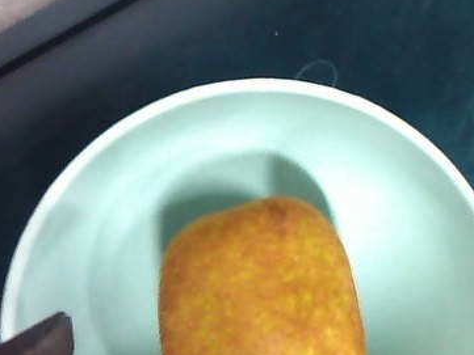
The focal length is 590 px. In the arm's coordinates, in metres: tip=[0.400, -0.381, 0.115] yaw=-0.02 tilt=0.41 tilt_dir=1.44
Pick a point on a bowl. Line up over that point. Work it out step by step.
Bowl: at (212, 148)
Going straight down, the gripper lands at: (293, 300)
Error right in the image ≈ -0.024 m
Error up in the image ≈ 0.044 m
Image right, in the arm's axes = (cos(yaw), sin(yaw)) = (cos(-0.02), sin(-0.02)) = (1.000, -0.020)
Image up, in the arm's axes = (-sin(yaw), cos(yaw)) = (0.020, 1.000)
Move = error right * image right + error up * image up = -0.024 * (1.000, -0.020) + 0.044 * (0.020, 1.000) = (-0.023, 0.044) m
Target = tip + move = (0.400, -0.381) + (-0.023, 0.044) = (0.377, -0.337) m
Distance to move = sqrt((-0.023)^2 + 0.044^2) = 0.050 m
Already lined up (within 0.02 m)? 0.050 >= 0.02, so no
